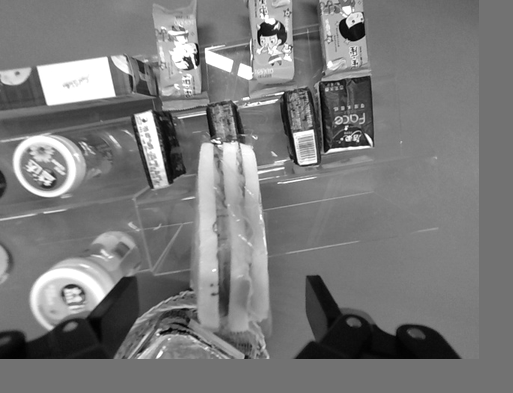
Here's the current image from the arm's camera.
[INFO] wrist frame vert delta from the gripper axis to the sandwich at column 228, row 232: 0.8 cm up.
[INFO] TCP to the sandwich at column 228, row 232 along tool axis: 5.6 cm.
